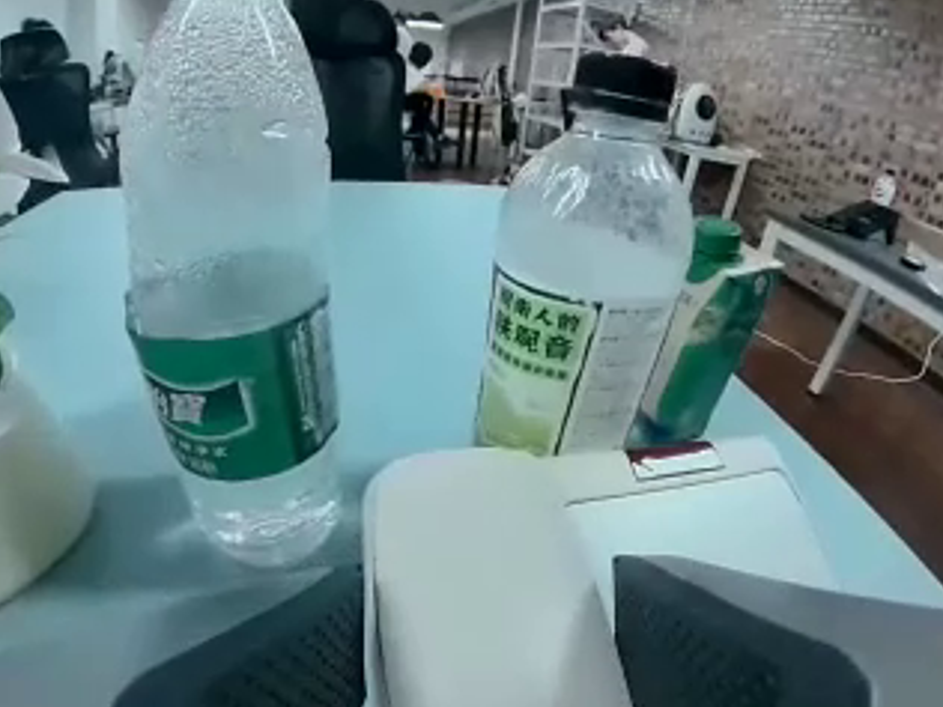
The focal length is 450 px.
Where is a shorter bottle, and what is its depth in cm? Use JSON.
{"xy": [598, 222], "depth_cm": 12.1}
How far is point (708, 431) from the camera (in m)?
0.280
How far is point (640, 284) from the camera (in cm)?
12.6
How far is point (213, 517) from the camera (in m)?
0.148
